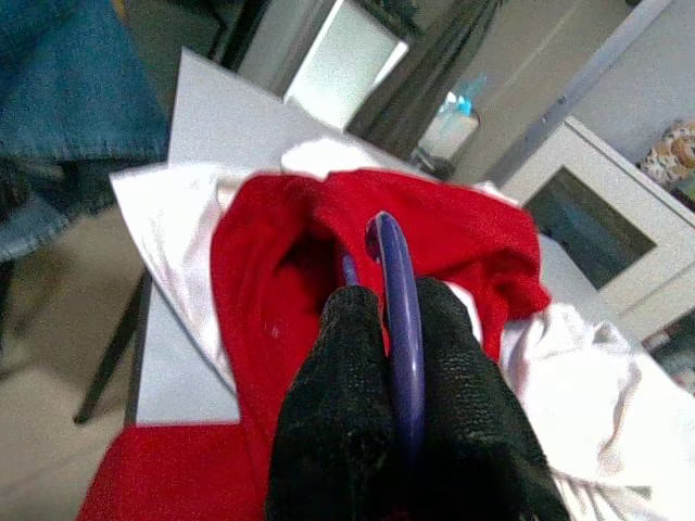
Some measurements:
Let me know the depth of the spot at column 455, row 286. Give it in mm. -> 281 millimeters
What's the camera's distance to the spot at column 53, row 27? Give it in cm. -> 31.4 centimeters
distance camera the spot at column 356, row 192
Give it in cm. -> 25.7 centimeters
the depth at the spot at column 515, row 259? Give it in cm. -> 27.6 centimeters
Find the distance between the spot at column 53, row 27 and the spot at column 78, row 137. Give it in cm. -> 8.3 centimeters
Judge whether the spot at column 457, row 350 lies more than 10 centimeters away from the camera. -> No
